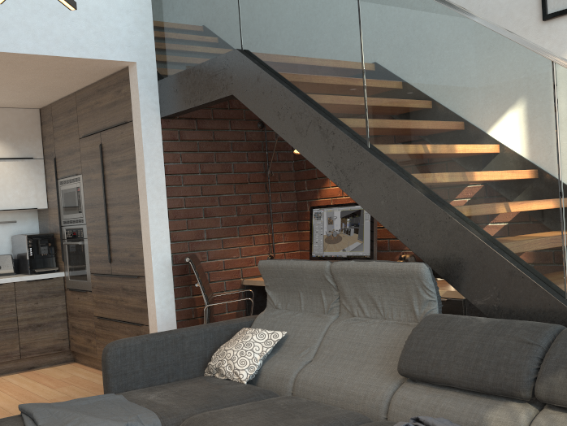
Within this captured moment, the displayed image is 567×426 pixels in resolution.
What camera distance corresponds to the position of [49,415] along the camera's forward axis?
120 inches

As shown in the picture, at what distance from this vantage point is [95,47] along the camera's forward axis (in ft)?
16.5

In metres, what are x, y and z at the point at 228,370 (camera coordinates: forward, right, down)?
(3.70, -0.28, 0.81)

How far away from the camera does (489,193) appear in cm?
308

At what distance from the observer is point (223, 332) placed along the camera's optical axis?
4.01 meters

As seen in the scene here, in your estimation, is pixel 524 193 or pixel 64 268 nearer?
pixel 524 193

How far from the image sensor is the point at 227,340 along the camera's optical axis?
4.02 metres

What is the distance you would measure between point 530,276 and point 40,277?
4.83 m

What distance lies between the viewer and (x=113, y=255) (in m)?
5.74

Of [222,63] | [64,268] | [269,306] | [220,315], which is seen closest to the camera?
[269,306]

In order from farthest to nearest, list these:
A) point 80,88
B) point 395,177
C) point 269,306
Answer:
1. point 80,88
2. point 269,306
3. point 395,177

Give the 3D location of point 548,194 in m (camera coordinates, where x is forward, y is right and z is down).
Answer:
(2.86, 1.05, -0.07)

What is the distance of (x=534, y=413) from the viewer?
98.7 inches

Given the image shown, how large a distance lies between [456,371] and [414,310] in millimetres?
534

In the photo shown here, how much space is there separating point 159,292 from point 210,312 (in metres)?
0.48

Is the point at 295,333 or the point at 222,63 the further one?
the point at 222,63

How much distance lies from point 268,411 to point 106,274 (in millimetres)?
3242

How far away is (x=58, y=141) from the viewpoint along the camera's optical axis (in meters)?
6.53

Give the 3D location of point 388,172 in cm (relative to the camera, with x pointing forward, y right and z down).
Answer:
(349, 51, -19)

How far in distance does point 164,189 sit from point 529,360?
333 cm

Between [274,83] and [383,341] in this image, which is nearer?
[383,341]

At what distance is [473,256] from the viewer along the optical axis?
10.2 feet

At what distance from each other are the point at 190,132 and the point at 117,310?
1.55 m
